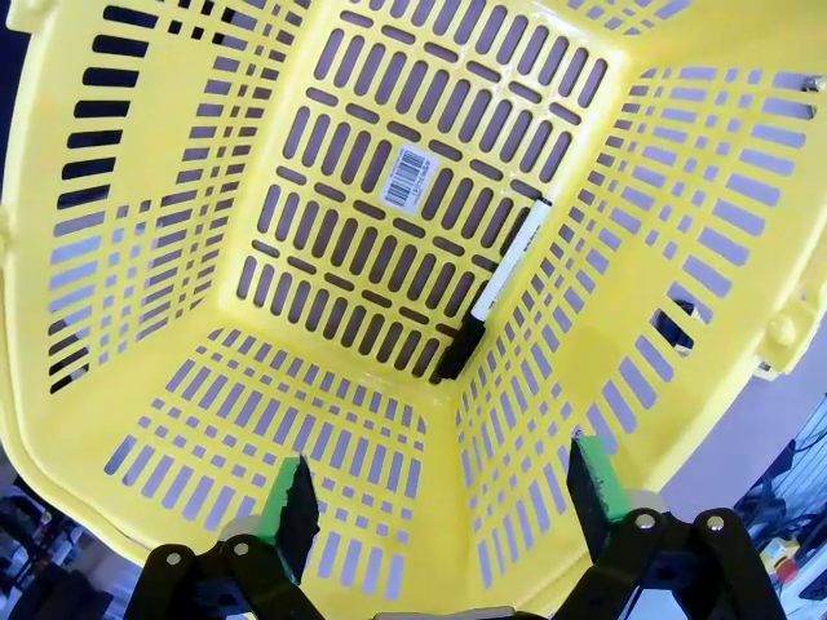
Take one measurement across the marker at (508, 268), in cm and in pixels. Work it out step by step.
True span ≈ 14.0 cm
Edge pixels: (444, 378), (549, 201)
Span in pixels = √((549 - 444)² + (378 - 201)²) = 206 px
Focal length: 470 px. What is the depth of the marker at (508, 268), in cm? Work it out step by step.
Distance = focal length × true span / span in pixels = 470 × 14.0 / 206 = 31.9 cm
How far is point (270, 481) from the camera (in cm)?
23.5
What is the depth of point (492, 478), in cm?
23.6
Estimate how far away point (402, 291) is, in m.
0.309
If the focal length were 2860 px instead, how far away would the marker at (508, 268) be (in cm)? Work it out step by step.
Distance = focal length × true span / span in pixels = 2860 × 14.0 / 206 = 194.4 cm
